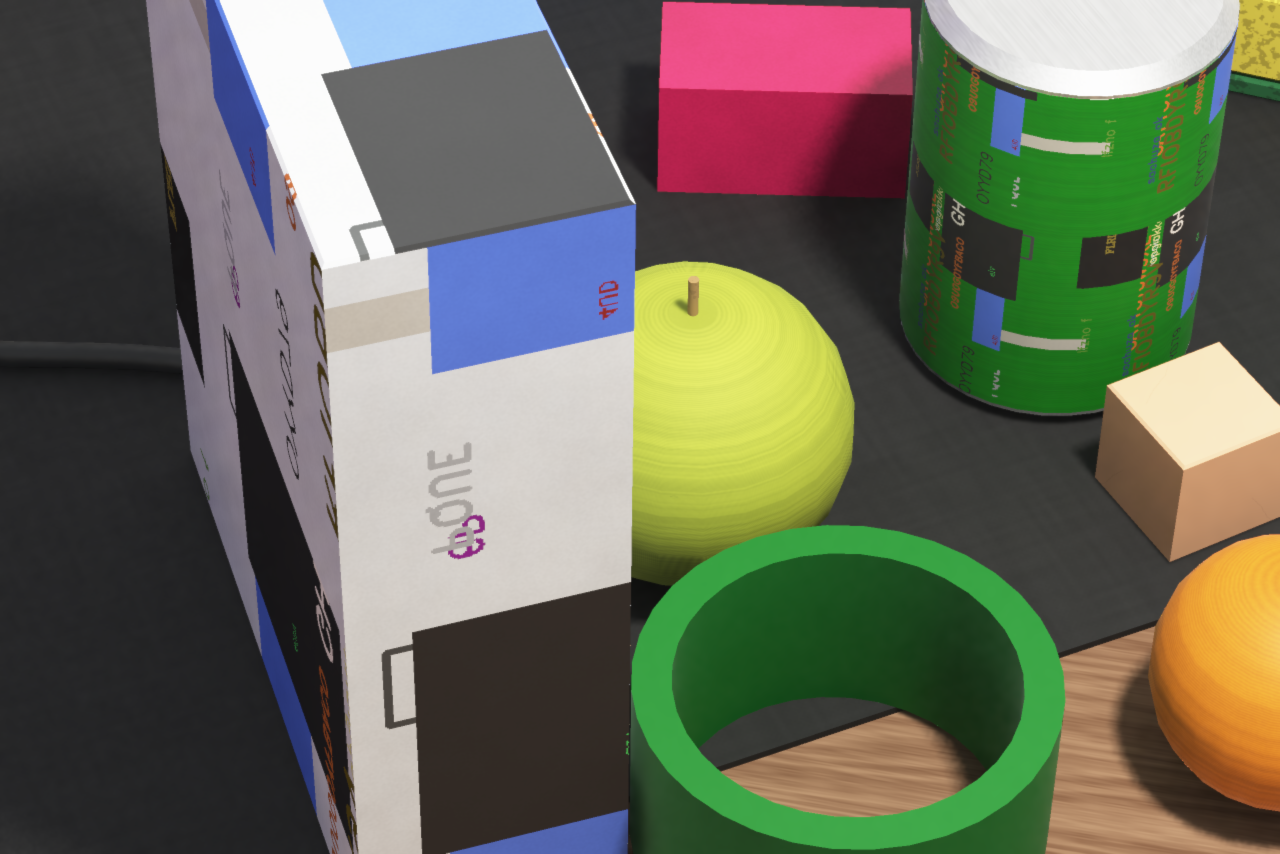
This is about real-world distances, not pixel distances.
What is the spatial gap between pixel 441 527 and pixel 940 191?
0.718ft

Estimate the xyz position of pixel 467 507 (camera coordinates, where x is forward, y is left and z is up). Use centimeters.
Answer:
(76.0, 3.4, -1.6)

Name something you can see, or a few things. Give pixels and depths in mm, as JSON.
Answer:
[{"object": "can", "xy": [1060, 191], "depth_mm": 911}]

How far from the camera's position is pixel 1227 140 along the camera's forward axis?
1.044 metres

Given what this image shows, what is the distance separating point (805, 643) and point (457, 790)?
0.349ft

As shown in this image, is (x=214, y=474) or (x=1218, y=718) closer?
(x=1218, y=718)

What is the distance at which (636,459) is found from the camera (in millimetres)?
879

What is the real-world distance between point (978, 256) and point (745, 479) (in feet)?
0.313

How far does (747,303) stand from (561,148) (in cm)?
17.2

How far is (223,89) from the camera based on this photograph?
0.774m

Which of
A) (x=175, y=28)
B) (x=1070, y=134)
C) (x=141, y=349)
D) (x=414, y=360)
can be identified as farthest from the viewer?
(x=141, y=349)

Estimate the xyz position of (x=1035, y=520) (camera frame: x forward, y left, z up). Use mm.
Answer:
(942, -95, -23)

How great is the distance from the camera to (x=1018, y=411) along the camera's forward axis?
96.3 cm

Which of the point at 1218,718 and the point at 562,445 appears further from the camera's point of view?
the point at 1218,718

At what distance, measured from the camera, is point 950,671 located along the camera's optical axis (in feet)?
2.886

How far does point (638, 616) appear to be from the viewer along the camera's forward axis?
0.918 m

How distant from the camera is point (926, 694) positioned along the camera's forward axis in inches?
35.06

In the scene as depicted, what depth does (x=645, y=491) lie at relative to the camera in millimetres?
880
